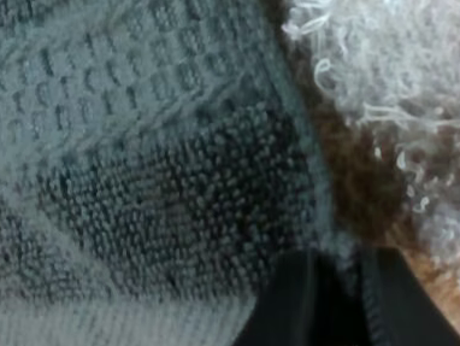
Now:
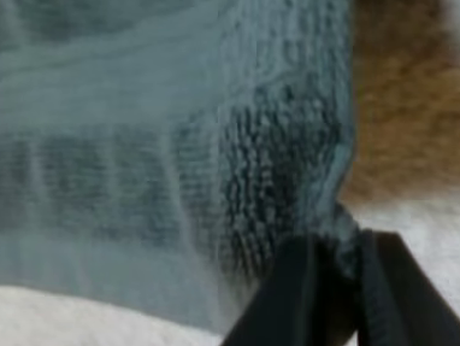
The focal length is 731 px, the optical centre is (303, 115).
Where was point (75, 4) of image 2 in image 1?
out of view
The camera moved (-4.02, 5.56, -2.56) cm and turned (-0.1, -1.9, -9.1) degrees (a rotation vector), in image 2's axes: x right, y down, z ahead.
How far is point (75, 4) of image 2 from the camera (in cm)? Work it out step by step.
In image 1: out of view, so can't triangulate
Depth by eye ≈ 17.5 cm
